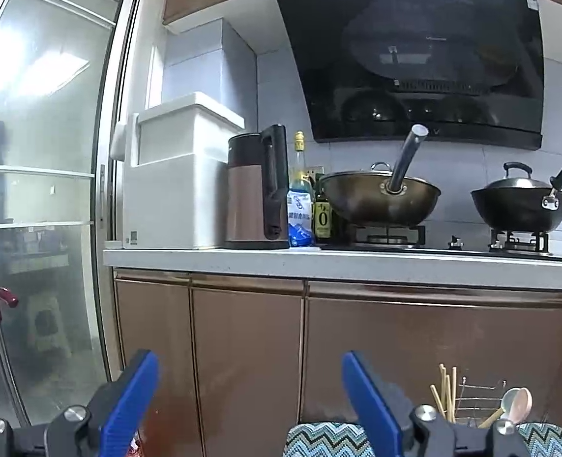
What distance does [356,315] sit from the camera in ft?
1.69

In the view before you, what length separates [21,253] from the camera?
62.9 centimetres

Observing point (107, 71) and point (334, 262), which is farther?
point (107, 71)

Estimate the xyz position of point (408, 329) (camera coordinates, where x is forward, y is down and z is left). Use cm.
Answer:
(48.2, 17.2, -23.2)

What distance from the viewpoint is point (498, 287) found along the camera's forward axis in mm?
425

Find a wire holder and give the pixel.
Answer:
[479, 398]

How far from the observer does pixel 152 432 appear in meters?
0.70

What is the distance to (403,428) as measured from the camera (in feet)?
0.21

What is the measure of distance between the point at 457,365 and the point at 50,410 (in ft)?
3.78

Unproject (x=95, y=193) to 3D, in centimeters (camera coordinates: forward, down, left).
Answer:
(87.4, -13.7, 61.6)

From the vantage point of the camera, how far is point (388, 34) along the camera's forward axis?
28.02 inches

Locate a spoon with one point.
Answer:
(518,405)

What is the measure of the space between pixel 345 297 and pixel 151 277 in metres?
0.46

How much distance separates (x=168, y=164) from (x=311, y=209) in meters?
0.43

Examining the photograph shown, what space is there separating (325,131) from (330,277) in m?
0.70

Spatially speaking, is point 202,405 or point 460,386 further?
point 202,405

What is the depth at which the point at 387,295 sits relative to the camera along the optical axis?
0.50 meters

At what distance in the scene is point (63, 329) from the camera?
0.75 meters

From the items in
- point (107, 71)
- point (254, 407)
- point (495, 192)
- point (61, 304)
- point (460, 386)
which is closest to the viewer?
point (460, 386)
